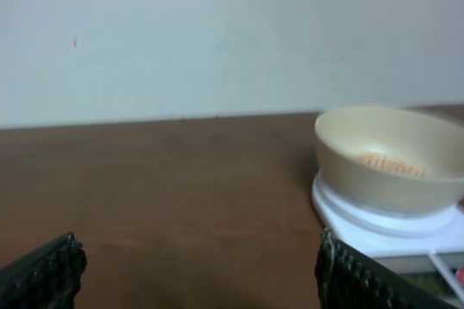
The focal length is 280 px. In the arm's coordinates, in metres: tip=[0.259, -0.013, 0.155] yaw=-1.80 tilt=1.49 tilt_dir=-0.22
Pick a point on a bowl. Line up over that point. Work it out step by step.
Bowl: at (420, 179)
Spot straight below the gripper: below the image
Error right in the image ≈ 0.184 m
Error up in the image ≈ 0.129 m
Image right, in the arm's axes = (cos(yaw), sin(yaw)) = (cos(-1.80), sin(-1.80)) = (-0.227, -0.974)
Image up, in the arm's axes = (-sin(yaw), cos(yaw)) = (0.974, -0.227)
Move = error right · image right + error up · image up = 0.184 · (-0.227, -0.974) + 0.129 · (0.974, -0.227) = (0.084, -0.208) m
New position = tip + move = (0.259, -0.013) + (0.084, -0.208) = (0.343, -0.221) m
Length of the move = √(0.084² + (-0.208)²) = 0.224 m
Lined up already (within 0.02 m)? 0.224 ≥ 0.02, so no
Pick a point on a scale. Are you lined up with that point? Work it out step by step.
Scale: at (418, 244)
Spot straight below the gripper: below the image
Error right in the image ≈ 0.208 m
Error up in the image ≈ 0.128 m
Image right, in the arm's axes = (cos(yaw), sin(yaw)) = (cos(-1.80), sin(-1.80)) = (-0.227, -0.974)
Image up, in the arm's axes = (-sin(yaw), cos(yaw)) = (0.974, -0.227)
Move = error right · image right + error up · image up = 0.208 · (-0.227, -0.974) + 0.128 · (0.974, -0.227) = (0.077, -0.232) m
New position = tip + move = (0.259, -0.013) + (0.077, -0.232) = (0.336, -0.245) m
Length of the move = √(0.077² + (-0.232)²) = 0.244 m
Lined up (within 0.02 m)? 0.244 ≥ 0.02, so no
